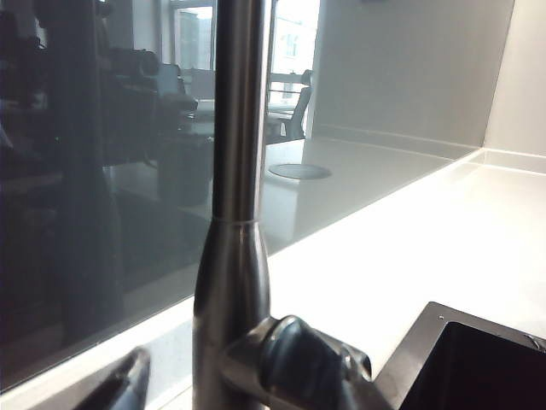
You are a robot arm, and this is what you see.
Input: State the lateral offset of the faucet post at 235,171 with respect to the gripper tips. I need it in millimeters.
Output: 12 millimeters left.
Input: Please report the distance between the lens and the faucet post at 235,171.
A) 79 millimeters
B) 173 millimeters
Output: B) 173 millimeters
Input: Vertical misalignment, gripper frame, to the faucet post at 235,171: how much and which way? I need it in millimeters.
Output: 9 millimeters up.
